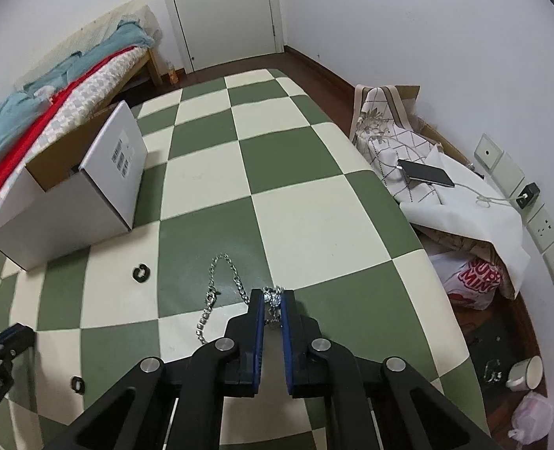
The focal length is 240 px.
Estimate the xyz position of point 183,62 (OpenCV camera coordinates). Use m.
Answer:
(-0.834, -1.491, 1.728)

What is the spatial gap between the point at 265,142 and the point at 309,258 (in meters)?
0.13

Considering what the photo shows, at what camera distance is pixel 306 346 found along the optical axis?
79 mm

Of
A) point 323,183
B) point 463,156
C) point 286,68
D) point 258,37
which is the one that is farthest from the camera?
point 258,37

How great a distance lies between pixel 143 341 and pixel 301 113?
0.861 ft

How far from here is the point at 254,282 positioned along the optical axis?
0.14 meters

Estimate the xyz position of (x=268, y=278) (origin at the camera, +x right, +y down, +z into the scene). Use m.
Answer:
(-0.005, 0.032, 0.142)

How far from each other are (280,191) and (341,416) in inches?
6.13

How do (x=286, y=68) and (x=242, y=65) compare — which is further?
(x=242, y=65)

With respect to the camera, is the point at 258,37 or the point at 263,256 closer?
the point at 263,256

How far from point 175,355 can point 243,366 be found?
0.07 m

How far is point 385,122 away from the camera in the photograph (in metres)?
0.63

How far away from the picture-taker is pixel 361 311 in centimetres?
12.4

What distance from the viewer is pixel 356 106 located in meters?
0.61

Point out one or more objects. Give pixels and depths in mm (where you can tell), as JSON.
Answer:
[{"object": "phone", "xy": [425, 172], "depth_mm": 515}, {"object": "silver chain", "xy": [210, 296]}]

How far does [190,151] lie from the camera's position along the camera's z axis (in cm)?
22.9

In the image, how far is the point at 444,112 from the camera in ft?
1.93

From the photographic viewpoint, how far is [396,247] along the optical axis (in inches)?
5.73
